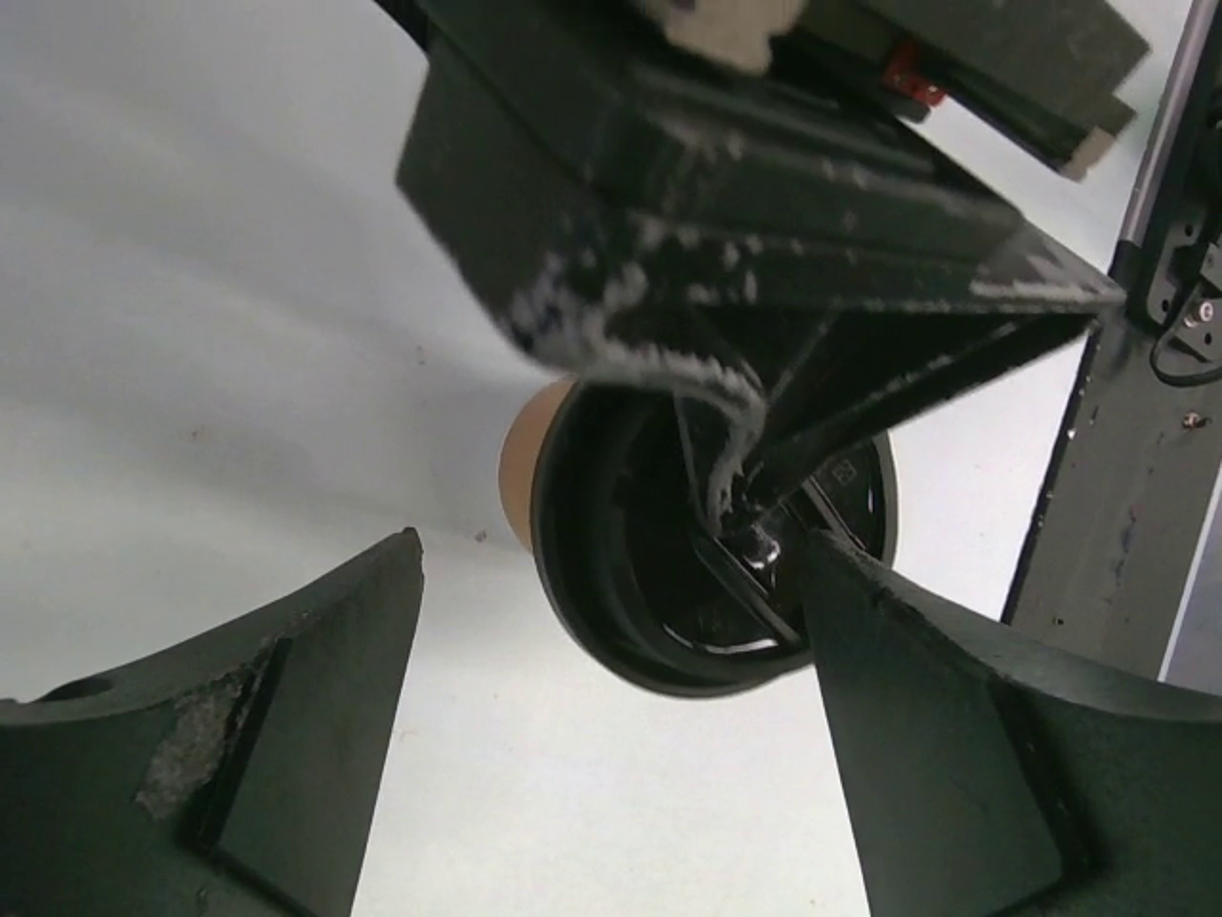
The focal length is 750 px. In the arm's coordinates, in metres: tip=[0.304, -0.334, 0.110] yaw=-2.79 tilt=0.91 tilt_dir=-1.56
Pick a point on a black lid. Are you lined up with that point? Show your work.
Black lid: pixel (650, 575)
Going straight down, the gripper lands at: (608, 553)
Offset right in the image: about 0.007 m
Offset up in the image: about -0.005 m
Image right, in the arm's axes = (cos(yaw), sin(yaw)) = (cos(-2.79), sin(-2.79)) = (-0.939, -0.344)
Image up, in the arm's axes = (-sin(yaw), cos(yaw)) = (0.344, -0.939)
Move = offset right * image right + offset up * image up = 0.007 * (-0.939, -0.344) + (-0.005) * (0.344, -0.939) = (-0.008, 0.002) m
Goal = tip + move = (0.304, -0.334) + (-0.008, 0.002) = (0.296, -0.332) m
Length of the move = sqrt((-0.008)^2 + 0.002^2) = 0.008 m
Lined up (within 0.02 m)? 0.008 < 0.02, so yes
